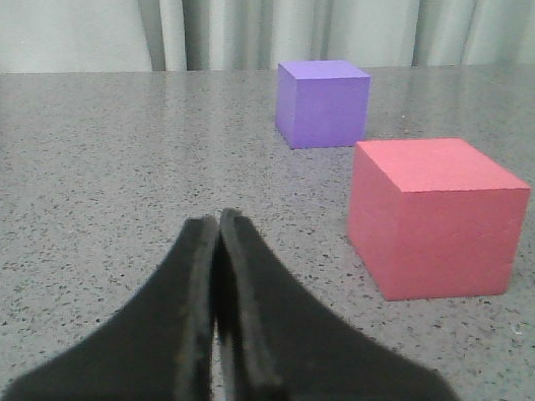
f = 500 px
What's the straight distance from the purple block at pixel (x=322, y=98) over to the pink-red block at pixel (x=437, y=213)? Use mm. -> The actual distance between the purple block at pixel (x=322, y=98) and the pink-red block at pixel (x=437, y=213) is close to 185 millimeters.
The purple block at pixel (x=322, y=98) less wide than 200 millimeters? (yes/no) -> Yes
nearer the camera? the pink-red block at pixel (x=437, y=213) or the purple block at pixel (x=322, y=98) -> Checking the pink-red block at pixel (x=437, y=213) against the purple block at pixel (x=322, y=98), the one with less depth is the pink-red block.
